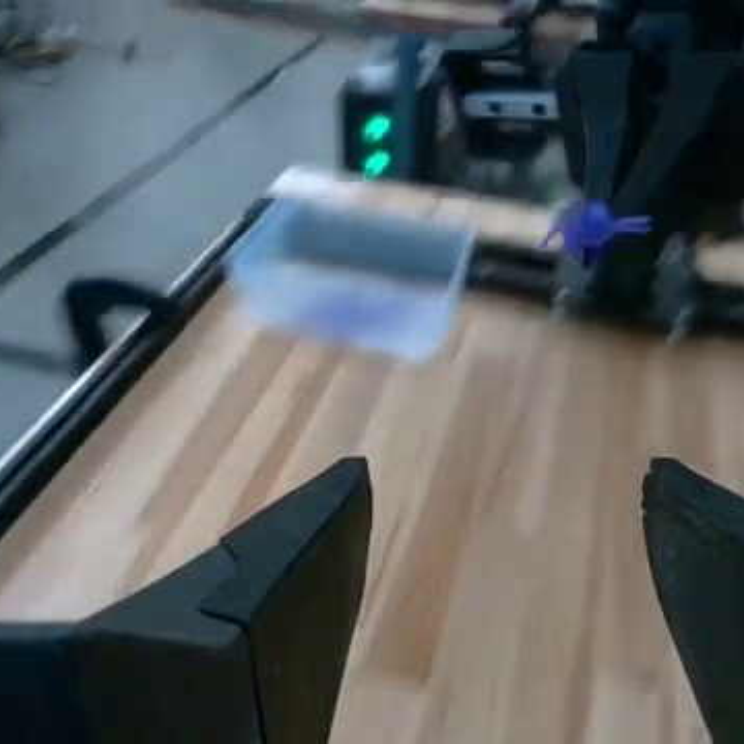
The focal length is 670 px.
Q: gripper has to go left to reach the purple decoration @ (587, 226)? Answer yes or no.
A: no
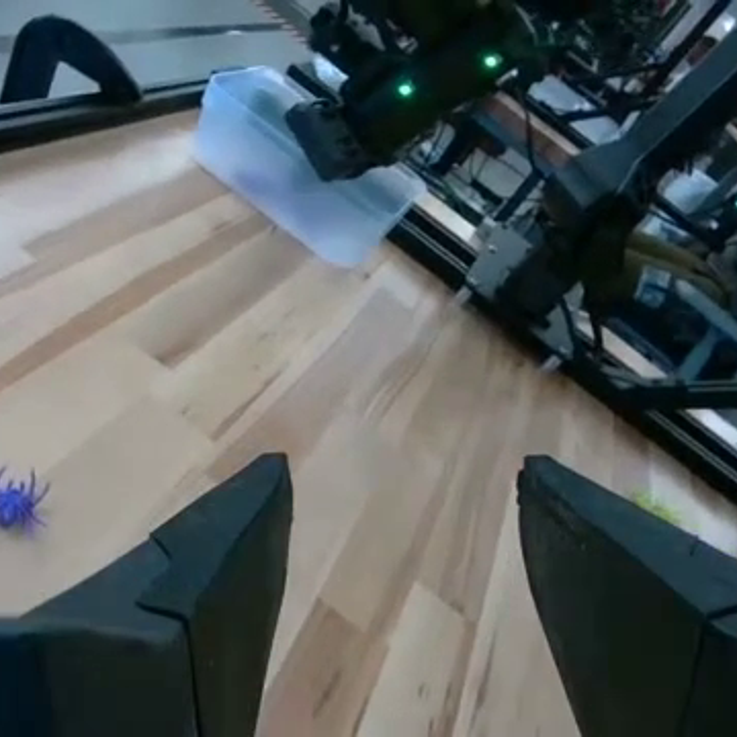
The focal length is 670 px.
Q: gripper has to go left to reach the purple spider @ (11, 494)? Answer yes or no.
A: yes
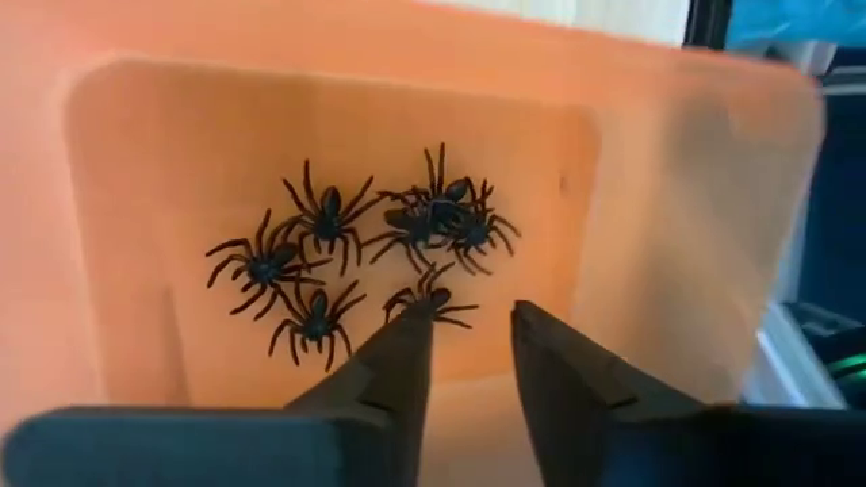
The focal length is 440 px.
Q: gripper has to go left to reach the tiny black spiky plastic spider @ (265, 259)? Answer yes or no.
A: yes
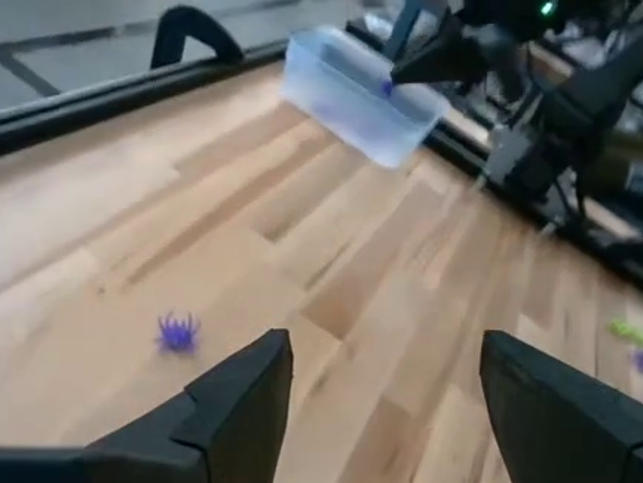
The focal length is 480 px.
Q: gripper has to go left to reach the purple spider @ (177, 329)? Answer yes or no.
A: yes
